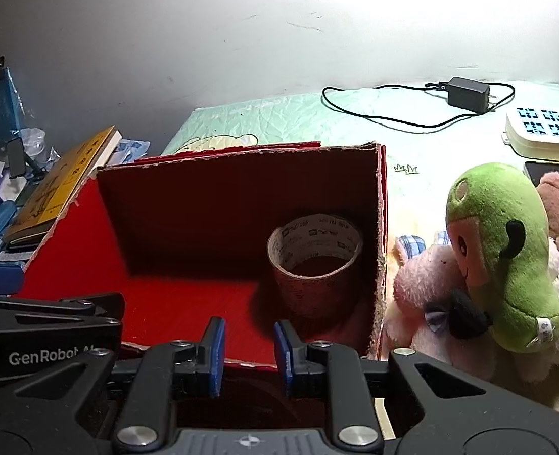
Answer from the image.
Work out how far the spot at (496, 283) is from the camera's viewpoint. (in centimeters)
21.3
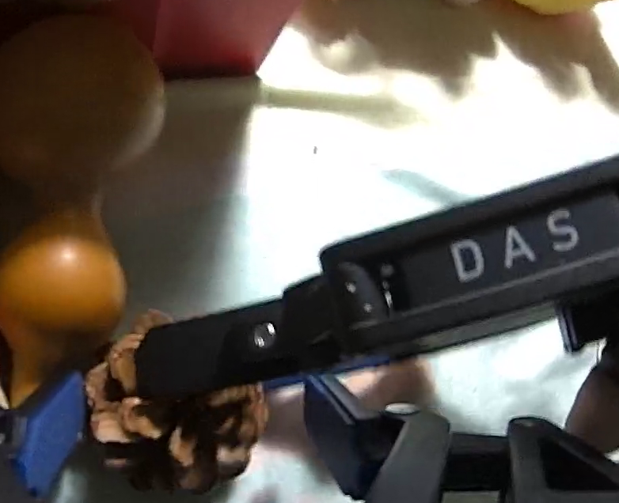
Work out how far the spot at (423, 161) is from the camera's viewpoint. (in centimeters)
26.3
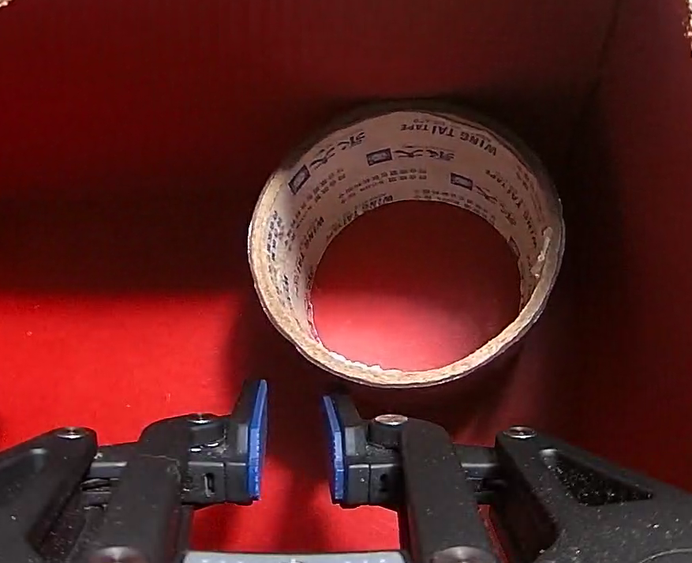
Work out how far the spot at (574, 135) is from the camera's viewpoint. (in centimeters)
17.4
